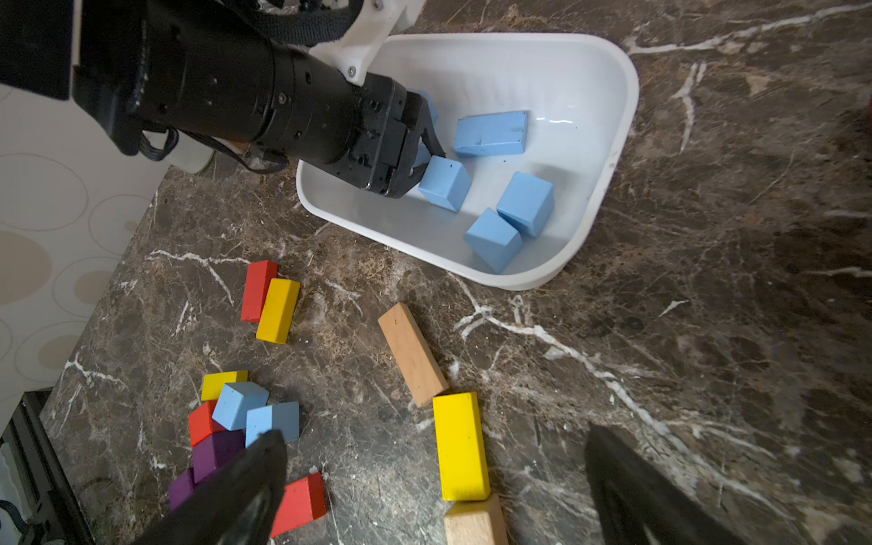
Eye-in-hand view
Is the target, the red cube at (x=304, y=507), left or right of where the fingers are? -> Left
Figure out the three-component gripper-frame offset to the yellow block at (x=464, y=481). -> Right 1 in, then down 5 in, then forward 2 in
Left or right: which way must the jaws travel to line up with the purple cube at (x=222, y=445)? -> Left
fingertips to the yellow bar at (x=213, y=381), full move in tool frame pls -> Left 9 in, then down 6 in, then forward 7 in
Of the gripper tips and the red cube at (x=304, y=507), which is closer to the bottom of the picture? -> The red cube at (x=304, y=507)
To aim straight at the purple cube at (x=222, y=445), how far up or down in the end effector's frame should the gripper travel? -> Down 7 in
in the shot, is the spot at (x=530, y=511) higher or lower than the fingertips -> Lower
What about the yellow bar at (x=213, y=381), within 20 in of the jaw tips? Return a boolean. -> True
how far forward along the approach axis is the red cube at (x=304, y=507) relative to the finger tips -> About 3 in
